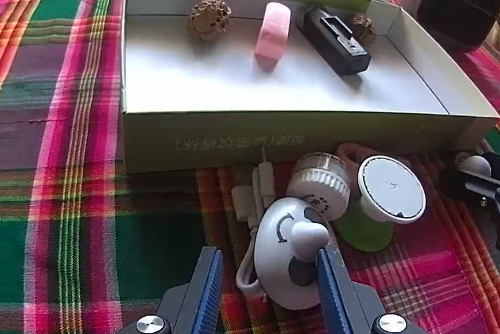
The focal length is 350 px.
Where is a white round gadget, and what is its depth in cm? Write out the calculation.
Location: (318, 181)
Edges: (295, 164), (348, 199)
Span in pixels = √((348 − 295)² + (199 − 164)²) = 64 px
Real span ≈ 2.7 cm
Depth = focal length × real span ÷ span in pixels = 350 × 2.7 ÷ 64 = 14.8 cm
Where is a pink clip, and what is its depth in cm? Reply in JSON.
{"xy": [273, 33], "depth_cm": 21.6}
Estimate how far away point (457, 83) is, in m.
0.246
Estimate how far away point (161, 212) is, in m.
0.142
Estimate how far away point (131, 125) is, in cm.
12.5
